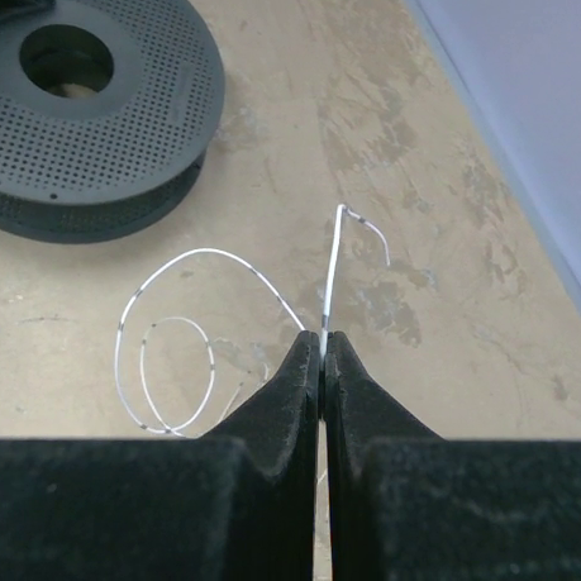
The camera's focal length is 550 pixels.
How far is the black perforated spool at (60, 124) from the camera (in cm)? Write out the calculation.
True size ≈ 14.5 cm
Opposite edges: (37, 15), (85, 241)
Size in pixels = sqrt((85 - 37)^2 + (241 - 15)^2) = 231 px
Distance from the camera = focal length * true size / size in pixels = 550 * 14.5 / 231 = 34.5 cm
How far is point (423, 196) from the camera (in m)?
0.51
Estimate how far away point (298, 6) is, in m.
0.52
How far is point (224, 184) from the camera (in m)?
0.43
